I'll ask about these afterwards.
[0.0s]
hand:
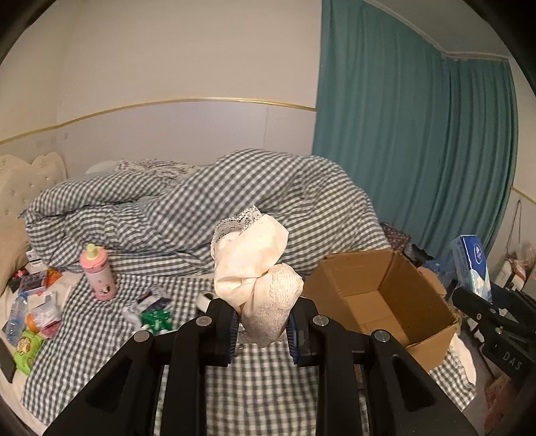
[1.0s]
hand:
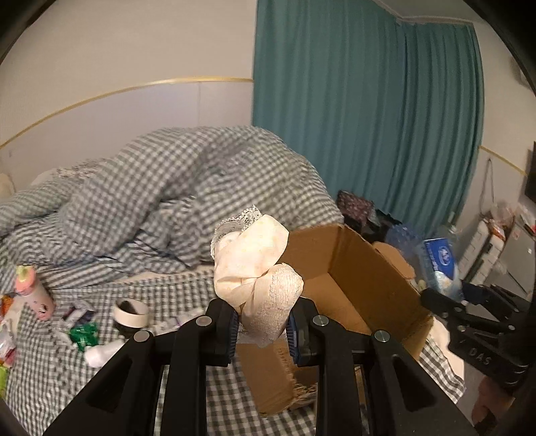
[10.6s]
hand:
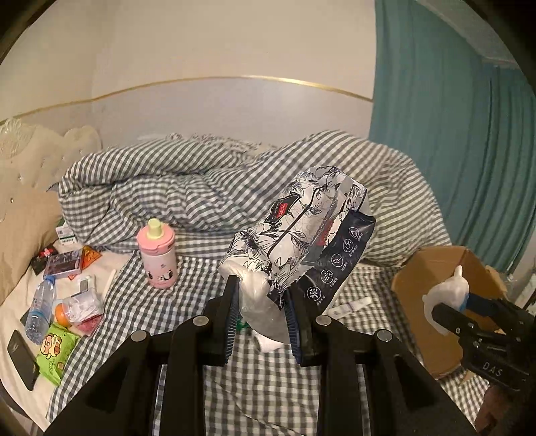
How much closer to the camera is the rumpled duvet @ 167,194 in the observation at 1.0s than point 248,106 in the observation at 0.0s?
72.0 centimeters.

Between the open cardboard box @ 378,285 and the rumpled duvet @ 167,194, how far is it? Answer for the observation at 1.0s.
~48.1 centimeters.

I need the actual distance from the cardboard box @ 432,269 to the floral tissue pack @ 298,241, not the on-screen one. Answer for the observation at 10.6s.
~37.6 centimeters.

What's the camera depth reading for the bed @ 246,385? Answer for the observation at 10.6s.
~26.6 centimeters.

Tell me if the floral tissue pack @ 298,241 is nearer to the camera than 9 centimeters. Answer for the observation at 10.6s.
No.

